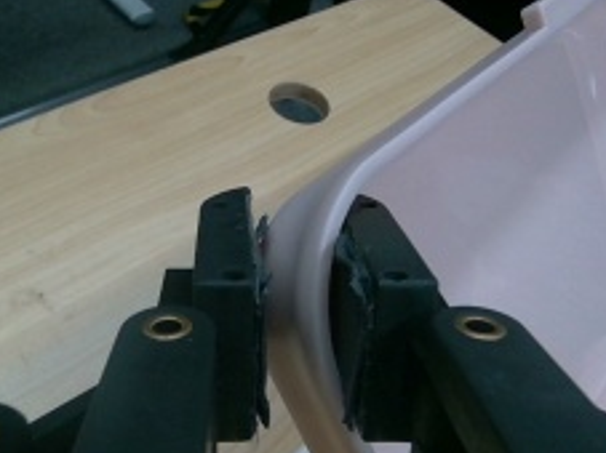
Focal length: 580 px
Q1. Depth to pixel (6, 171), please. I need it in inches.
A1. about 13.7 inches

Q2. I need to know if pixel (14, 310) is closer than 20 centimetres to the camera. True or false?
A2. false

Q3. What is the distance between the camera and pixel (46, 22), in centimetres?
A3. about 140.3 centimetres

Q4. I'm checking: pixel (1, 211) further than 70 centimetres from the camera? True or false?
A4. false

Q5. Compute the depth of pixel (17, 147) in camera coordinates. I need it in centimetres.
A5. about 36.2 centimetres

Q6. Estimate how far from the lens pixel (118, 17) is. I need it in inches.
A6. about 58.6 inches

